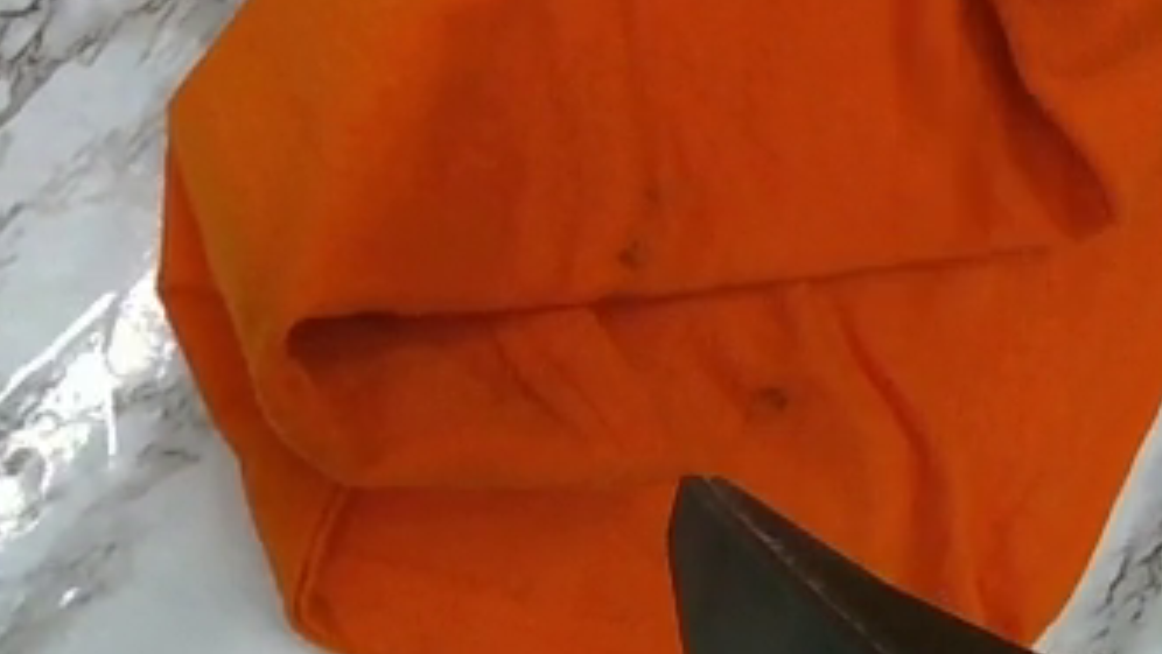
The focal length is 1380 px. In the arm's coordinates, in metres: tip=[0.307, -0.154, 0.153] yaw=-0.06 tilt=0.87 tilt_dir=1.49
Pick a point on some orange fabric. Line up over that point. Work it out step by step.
Orange fabric: at (768, 99)
Going straight down, the gripper lands at: (342, 431)
Gap right in the image ≈ 0.086 m
Gap up in the image ≈ 0.065 m
Image right, in the arm's axes = (cos(yaw), sin(yaw)) = (cos(-0.06), sin(-0.06)) = (0.998, -0.060)
Image up, in the arm's axes = (-sin(yaw), cos(yaw)) = (0.060, 0.998)
Move = gap right × image right + gap up × image up = 0.086 × (0.998, -0.060) + 0.065 × (0.060, 0.998) = (0.090, 0.060) m
Goal = tip + move = (0.307, -0.154) + (0.090, 0.060) = (0.397, -0.094) m
Distance to move = √(0.090² + 0.060²) = 0.108 m
Lined up already (within 0.02 m)? 0.108 ≥ 0.02, so no
